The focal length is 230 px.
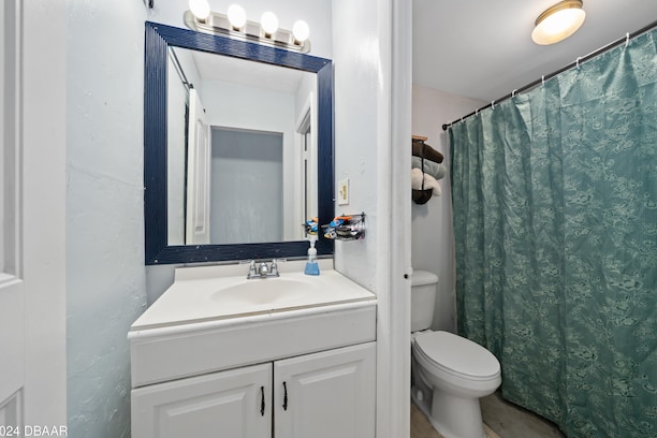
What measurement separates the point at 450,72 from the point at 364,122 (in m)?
1.14

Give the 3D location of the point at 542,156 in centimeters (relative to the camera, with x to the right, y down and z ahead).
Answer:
(117, -34, 127)

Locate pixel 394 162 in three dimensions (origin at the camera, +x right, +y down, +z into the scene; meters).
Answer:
(0.22, -0.19, 0.78)

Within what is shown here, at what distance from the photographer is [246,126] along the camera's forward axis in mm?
1183

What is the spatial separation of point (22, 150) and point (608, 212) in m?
1.83

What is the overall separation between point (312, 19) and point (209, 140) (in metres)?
0.91

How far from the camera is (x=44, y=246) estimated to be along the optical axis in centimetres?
37

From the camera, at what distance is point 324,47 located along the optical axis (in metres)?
1.32

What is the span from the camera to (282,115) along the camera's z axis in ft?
4.08

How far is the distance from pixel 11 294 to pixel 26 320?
0.06m

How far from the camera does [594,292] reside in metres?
1.07

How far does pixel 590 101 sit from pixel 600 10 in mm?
490

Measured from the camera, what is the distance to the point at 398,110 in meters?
0.78

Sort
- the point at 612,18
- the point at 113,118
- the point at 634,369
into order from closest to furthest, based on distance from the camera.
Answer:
the point at 113,118 → the point at 634,369 → the point at 612,18

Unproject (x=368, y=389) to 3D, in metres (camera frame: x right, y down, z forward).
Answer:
(0.15, 0.64, 0.83)

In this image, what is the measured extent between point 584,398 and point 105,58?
239cm

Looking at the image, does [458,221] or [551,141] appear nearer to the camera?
[551,141]

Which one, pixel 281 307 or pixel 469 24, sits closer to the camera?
pixel 281 307

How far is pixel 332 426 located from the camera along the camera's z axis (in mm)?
778

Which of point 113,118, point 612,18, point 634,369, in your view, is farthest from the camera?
point 612,18

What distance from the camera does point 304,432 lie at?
2.44 ft

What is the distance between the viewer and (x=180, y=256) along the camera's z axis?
1.04 m

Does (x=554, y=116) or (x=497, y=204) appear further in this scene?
(x=497, y=204)
